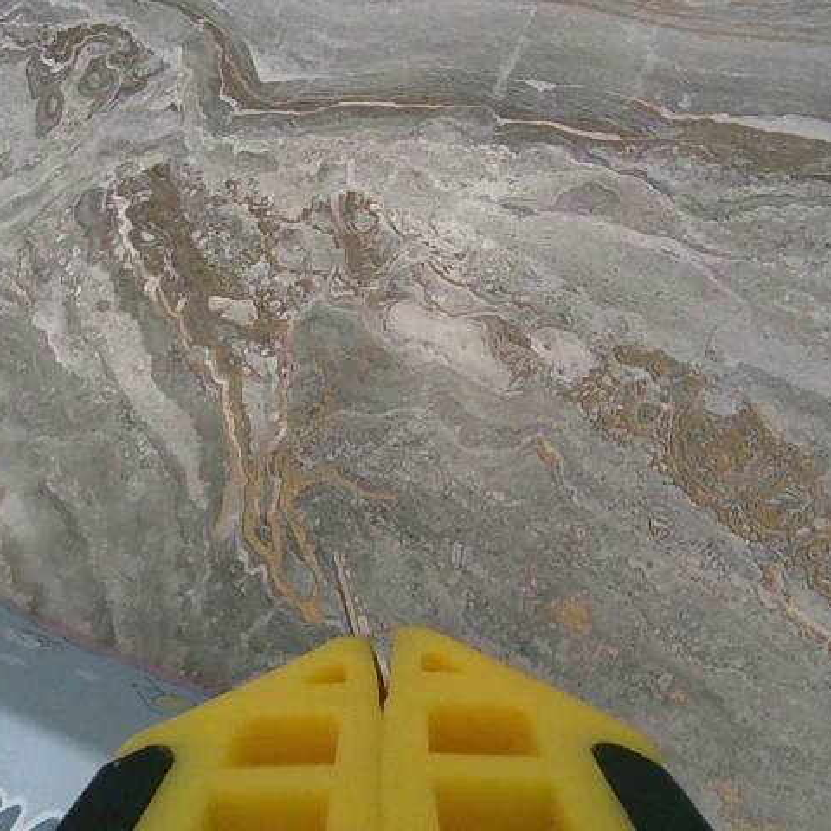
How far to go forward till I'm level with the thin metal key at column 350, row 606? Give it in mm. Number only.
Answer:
61
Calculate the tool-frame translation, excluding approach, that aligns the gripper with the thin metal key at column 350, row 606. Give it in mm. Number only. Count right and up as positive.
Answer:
-6, -41
